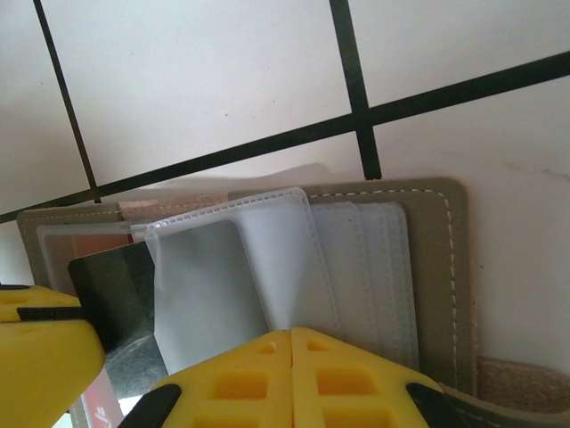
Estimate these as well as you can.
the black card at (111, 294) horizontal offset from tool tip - Left: 0.053 meters.
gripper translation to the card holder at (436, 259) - Right: 0.030 meters, then up: 0.031 meters, then back: 0.005 meters.
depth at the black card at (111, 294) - 0.102 meters.
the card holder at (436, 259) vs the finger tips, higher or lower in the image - Higher.
